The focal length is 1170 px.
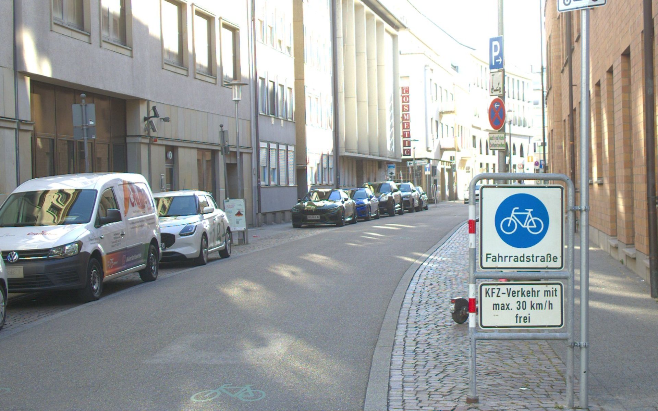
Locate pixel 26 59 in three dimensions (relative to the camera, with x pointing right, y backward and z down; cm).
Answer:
(-598, -2336, -281)

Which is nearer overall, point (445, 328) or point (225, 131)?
point (445, 328)

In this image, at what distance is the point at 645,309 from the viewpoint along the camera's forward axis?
13.7m

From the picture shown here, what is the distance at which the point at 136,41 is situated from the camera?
30084 millimetres

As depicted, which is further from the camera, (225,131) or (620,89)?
(225,131)

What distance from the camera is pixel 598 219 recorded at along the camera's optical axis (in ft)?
94.0

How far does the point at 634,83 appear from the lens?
19406 millimetres

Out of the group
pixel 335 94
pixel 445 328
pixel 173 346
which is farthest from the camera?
pixel 335 94

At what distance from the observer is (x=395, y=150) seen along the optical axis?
242 ft

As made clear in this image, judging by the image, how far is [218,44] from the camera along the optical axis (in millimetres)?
38112

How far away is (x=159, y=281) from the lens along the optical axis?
63.1 feet

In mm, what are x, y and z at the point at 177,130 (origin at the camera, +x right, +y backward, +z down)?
(-4243, -33404, -2009)

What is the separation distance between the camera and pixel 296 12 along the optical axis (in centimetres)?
4861

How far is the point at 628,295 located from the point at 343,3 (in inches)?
1780

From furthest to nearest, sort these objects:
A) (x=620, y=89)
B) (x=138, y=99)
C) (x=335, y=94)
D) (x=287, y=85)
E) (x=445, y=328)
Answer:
(x=335, y=94) > (x=287, y=85) > (x=138, y=99) > (x=620, y=89) > (x=445, y=328)

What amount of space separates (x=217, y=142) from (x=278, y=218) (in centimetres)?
861

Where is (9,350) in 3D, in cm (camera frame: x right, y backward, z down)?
(-313, -1156, 146)

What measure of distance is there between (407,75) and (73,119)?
179 feet

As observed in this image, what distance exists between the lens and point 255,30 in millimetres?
42118

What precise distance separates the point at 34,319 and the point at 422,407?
771 centimetres

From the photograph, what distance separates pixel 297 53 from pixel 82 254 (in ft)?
110

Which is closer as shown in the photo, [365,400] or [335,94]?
[365,400]

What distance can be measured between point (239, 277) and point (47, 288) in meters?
4.32
